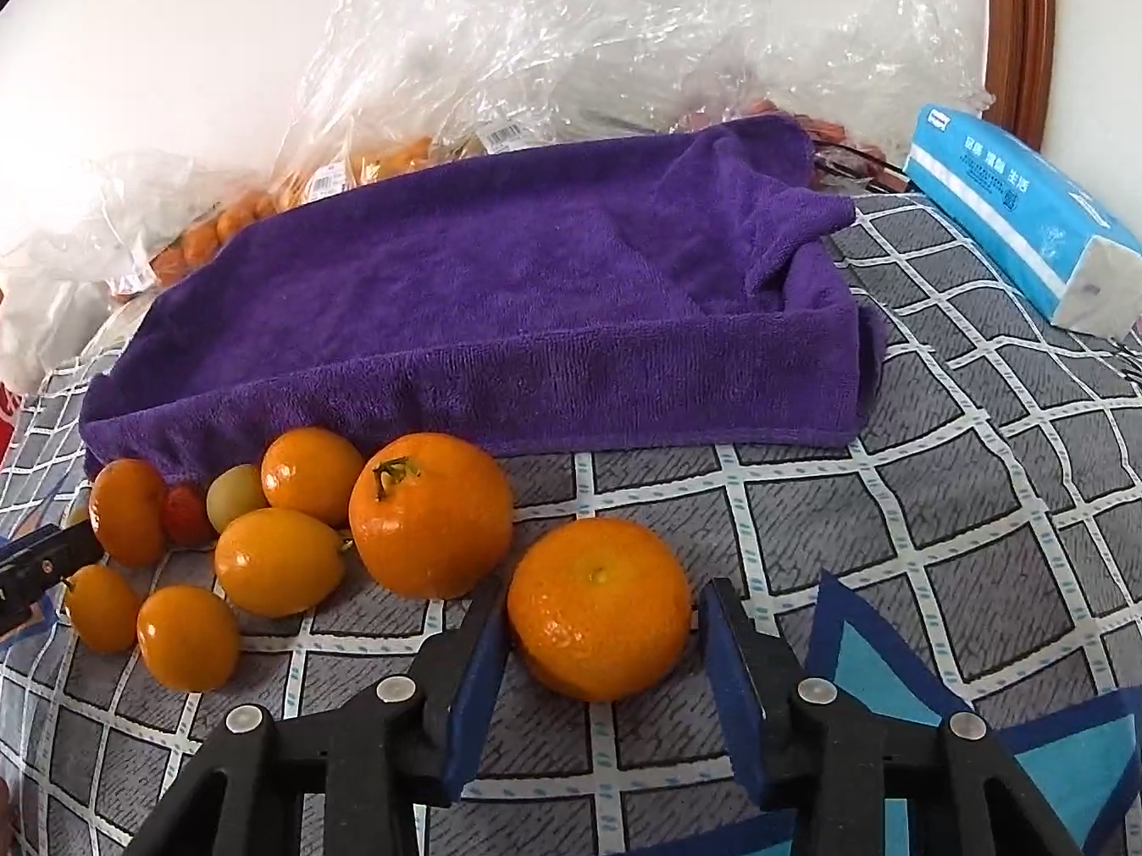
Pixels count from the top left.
**What's the grasp width for the orange near x=598, y=599? In cm, please. Answer in JSON.**
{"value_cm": 4}

**The orange near x=598, y=599 is how far from the small red fruit near x=184, y=503? In cm, please. Answer in JSON.**
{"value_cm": 15}

**Which is nearer to the camera, would you say: the small red fruit or the orange near x=598, y=599? Answer in JSON.**
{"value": "orange"}

